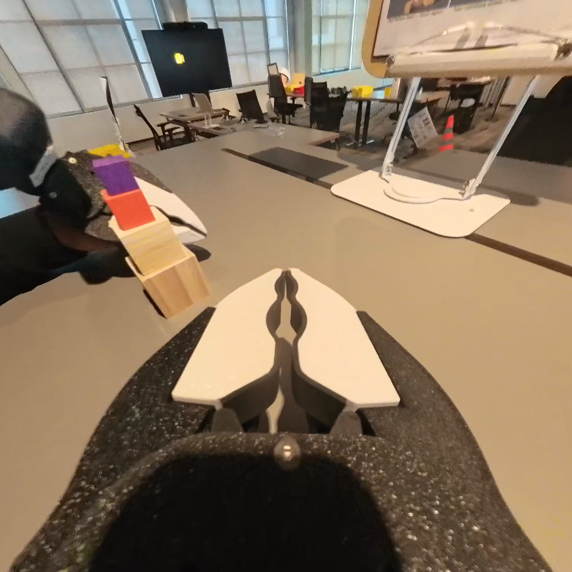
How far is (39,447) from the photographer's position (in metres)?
0.16

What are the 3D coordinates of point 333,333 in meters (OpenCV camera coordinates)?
(0.016, 0.016, 0.082)

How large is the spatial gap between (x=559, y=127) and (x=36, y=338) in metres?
2.80

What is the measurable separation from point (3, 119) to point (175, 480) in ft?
0.81

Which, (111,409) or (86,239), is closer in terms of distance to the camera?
(111,409)

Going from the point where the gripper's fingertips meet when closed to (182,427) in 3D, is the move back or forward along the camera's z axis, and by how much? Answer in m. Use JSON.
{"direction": "back", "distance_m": 0.087}

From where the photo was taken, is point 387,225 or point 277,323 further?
point 387,225

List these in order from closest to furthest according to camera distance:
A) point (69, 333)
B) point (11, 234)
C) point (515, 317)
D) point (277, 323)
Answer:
point (277, 323) < point (515, 317) < point (69, 333) < point (11, 234)

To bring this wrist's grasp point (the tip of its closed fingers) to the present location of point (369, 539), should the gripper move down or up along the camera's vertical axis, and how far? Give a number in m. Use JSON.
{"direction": "down", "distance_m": 0.051}

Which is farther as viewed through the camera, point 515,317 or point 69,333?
point 69,333

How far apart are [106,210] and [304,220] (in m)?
0.24

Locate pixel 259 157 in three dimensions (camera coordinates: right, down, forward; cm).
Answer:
(-6.5, -32.2, 60.0)

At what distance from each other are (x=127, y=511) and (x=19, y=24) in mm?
7273

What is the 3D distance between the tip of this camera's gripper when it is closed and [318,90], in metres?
4.96

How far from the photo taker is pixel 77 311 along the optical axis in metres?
0.25

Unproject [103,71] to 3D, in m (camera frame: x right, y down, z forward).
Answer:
(-3.633, -4.280, 4.779)

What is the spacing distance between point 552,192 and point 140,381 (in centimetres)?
193.6

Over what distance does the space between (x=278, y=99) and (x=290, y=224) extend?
5.19 m

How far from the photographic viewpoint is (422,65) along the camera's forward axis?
321 mm

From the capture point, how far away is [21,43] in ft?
13.20

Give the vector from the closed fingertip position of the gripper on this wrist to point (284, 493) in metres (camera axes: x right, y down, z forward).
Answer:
(0.000, 0.048, -0.100)

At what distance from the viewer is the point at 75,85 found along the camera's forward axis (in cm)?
462.7

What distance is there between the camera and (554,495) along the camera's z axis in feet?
0.41

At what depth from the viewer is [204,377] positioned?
0.07m

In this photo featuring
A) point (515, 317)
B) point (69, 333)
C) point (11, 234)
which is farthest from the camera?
point (11, 234)

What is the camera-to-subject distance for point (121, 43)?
15.610ft

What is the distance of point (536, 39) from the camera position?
248 mm
